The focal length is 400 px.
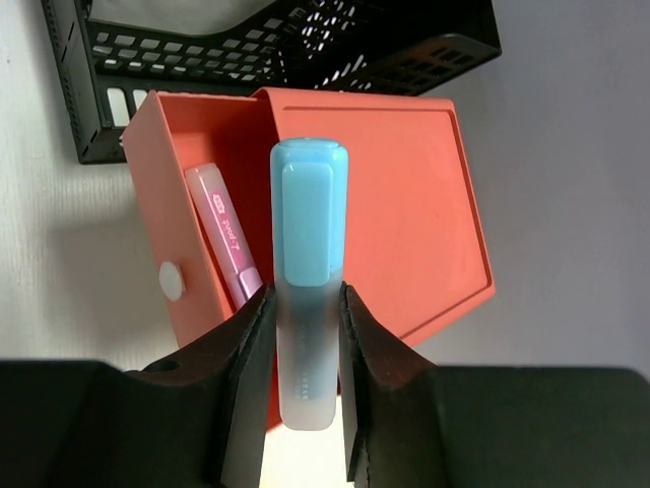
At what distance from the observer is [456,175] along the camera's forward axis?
0.347 metres

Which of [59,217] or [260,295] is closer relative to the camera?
[260,295]

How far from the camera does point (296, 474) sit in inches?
18.18

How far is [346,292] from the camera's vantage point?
13.4cm

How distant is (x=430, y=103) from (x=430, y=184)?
0.234 feet

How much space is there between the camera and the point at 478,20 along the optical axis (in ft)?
1.039

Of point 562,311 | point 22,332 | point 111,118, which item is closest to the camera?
point 22,332

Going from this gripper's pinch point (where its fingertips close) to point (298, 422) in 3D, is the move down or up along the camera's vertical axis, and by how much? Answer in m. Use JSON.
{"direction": "down", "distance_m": 0.050}

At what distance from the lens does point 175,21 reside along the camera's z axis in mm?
366

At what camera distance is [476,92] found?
1.506ft

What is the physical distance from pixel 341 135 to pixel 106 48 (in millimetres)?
230

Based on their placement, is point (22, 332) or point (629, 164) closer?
point (22, 332)

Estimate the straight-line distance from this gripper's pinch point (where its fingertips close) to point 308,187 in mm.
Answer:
47

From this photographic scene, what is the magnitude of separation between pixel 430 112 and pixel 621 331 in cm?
27.2

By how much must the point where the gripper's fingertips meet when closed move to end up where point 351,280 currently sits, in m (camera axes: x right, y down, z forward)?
(0.023, 0.002, 0.103)

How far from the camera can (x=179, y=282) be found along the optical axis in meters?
0.207

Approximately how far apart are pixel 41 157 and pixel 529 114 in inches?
18.51

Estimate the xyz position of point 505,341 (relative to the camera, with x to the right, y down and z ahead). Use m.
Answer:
(0.206, 0.104, 0.453)

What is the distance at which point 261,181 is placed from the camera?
27.1cm

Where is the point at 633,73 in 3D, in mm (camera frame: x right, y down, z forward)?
(272, -156, 348)

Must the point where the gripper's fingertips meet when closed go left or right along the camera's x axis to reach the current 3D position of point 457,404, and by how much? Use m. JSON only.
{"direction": "right", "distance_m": 0.017}

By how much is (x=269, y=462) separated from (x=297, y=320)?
378mm

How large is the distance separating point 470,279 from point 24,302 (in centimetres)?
37.1

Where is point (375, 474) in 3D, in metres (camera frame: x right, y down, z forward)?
(0.008, 0.038, 0.067)

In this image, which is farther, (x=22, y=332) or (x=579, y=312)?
(x=579, y=312)

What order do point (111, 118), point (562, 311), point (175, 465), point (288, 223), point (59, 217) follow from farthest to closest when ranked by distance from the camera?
1. point (562, 311)
2. point (111, 118)
3. point (59, 217)
4. point (288, 223)
5. point (175, 465)

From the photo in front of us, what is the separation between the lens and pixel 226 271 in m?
0.254
